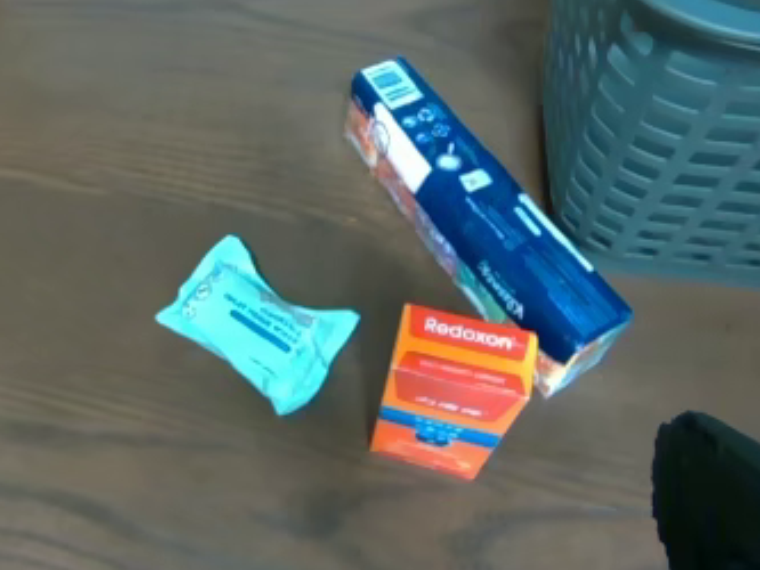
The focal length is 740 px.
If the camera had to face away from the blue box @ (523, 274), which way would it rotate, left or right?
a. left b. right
a. left
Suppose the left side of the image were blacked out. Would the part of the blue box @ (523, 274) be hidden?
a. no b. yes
a. no
